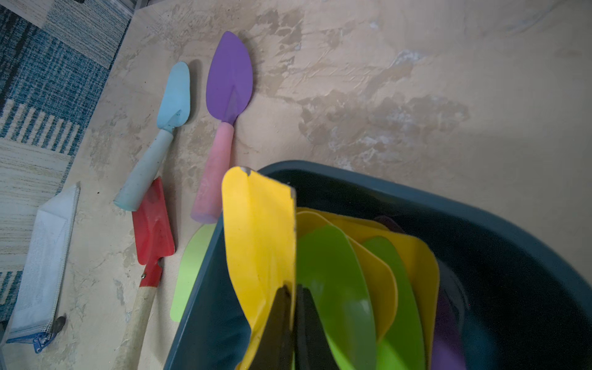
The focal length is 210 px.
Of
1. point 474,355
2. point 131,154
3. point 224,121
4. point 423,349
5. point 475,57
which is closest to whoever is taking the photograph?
point 423,349

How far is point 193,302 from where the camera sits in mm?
127

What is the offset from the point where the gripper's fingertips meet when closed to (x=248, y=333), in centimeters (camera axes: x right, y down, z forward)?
(-3.7, 6.6, 7.8)

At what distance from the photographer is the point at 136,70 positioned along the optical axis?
40.4cm

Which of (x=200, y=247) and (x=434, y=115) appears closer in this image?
(x=434, y=115)

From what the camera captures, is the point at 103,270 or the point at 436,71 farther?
the point at 103,270

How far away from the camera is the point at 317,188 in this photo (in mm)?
134

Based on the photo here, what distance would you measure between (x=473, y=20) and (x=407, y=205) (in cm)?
16.0

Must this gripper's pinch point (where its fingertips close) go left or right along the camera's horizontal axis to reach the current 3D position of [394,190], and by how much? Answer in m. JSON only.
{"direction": "right", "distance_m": 0.044}

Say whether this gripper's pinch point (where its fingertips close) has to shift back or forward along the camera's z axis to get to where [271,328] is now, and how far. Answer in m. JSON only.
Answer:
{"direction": "back", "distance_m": 0.025}

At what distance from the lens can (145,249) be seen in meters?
0.26

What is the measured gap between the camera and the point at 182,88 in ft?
0.95

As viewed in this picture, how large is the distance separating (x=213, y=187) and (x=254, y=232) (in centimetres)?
10.7

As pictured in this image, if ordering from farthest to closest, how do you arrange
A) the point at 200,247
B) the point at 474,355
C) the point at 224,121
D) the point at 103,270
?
the point at 103,270, the point at 224,121, the point at 200,247, the point at 474,355

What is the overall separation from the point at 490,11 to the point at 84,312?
1.813 ft

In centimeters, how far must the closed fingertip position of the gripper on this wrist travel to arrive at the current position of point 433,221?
7.4

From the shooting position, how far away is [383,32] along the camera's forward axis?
0.19 metres

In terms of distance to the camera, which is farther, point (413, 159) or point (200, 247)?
point (200, 247)

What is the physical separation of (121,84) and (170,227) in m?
0.35

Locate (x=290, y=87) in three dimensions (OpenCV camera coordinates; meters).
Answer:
(-0.002, -0.093, 0.219)

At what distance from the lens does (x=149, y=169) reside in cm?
25.8

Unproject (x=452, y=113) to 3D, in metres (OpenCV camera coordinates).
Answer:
(0.114, -0.046, 0.148)

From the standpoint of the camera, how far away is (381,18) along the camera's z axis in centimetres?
18.9

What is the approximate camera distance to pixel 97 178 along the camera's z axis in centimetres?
37.5

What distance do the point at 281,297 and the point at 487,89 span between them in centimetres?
18.1

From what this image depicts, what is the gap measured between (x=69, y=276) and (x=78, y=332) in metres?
0.10

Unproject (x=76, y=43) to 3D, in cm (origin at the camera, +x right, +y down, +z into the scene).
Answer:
(-47.4, -28.6, 45.7)
